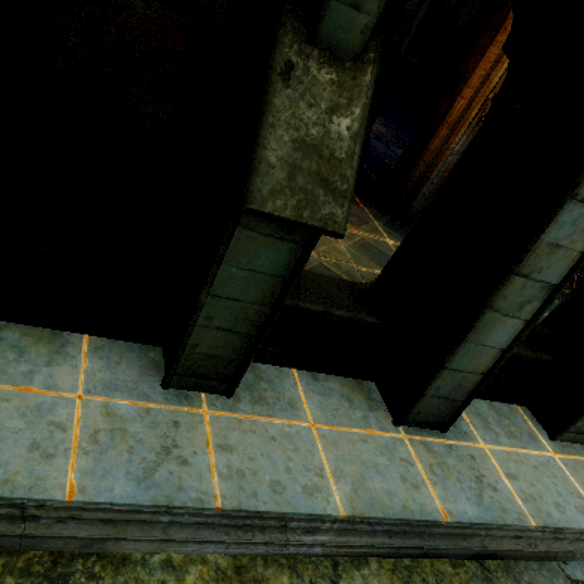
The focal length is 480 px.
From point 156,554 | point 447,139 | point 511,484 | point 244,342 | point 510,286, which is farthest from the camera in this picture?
point 447,139

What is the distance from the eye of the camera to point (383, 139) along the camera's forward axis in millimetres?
14759

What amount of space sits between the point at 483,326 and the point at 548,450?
98.4 inches

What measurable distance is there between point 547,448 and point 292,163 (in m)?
5.15

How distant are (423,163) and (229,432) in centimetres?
630

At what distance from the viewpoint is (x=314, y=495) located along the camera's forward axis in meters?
4.03

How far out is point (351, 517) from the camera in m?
4.07

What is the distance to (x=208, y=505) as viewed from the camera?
137 inches

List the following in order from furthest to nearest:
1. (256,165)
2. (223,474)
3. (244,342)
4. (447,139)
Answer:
(447,139), (244,342), (223,474), (256,165)

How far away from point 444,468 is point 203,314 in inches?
121

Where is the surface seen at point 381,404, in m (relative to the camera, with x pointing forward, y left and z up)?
(5.49, -0.96, -1.27)

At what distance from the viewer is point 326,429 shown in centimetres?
475

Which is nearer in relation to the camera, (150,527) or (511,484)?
(150,527)

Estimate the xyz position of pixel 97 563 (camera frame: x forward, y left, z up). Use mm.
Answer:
(3033, 1353, -1898)

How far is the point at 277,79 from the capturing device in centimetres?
314

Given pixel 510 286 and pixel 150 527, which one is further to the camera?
pixel 510 286

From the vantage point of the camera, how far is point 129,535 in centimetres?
323

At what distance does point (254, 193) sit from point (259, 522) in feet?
8.36

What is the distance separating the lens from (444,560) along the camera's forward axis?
14.8 ft

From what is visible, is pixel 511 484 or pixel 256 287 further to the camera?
pixel 511 484

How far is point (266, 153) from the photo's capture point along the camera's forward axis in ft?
10.2

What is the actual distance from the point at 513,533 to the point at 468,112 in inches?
242

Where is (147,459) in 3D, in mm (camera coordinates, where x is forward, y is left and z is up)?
(3541, 1147, -1321)
